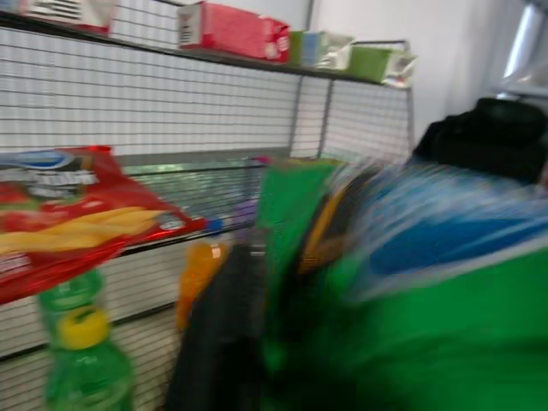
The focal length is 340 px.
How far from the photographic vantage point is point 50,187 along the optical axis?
10.05 inches

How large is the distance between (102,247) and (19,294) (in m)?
0.05

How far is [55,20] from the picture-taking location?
0.687 feet

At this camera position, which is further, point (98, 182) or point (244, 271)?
point (98, 182)

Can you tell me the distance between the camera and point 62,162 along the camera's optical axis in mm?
293

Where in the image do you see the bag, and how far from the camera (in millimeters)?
[428,342], 51 millimeters

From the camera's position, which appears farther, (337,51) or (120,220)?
(337,51)

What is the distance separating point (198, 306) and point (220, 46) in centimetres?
30.7

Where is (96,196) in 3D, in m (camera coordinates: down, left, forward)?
(-0.009, 0.141, 0.263)

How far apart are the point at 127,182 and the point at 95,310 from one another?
4.43 inches

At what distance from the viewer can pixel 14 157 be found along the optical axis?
0.924 ft

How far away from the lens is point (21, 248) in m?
0.19

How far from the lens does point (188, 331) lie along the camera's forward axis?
6.5cm

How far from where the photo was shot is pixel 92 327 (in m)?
0.24

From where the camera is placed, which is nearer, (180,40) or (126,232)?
(126,232)

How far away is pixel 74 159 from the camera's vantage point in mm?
303

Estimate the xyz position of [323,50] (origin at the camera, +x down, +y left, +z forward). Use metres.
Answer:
(-0.171, -0.052, 0.363)

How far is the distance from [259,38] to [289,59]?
49 mm
